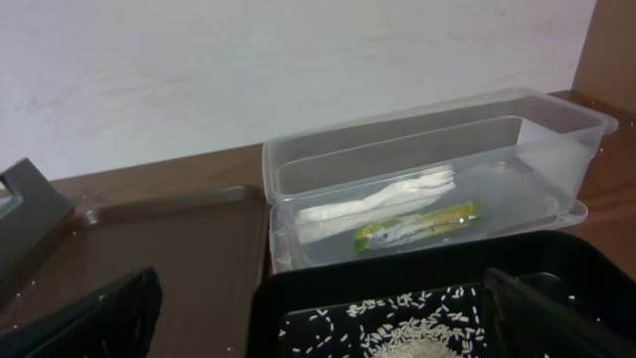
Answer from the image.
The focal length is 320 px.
Would you say pixel [402, 310] sits under 0.2 metres away from the camera? Return a boolean.
=> false
Which one is farther, camera-wise: pixel [103, 206] or pixel [197, 267]? Tell me briefly.
=> I think pixel [103, 206].
How far would I have to move to get from pixel [339, 82] to pixel [103, 206] in a straight line? Tell me briefly.
=> That's roughly 0.424 metres.
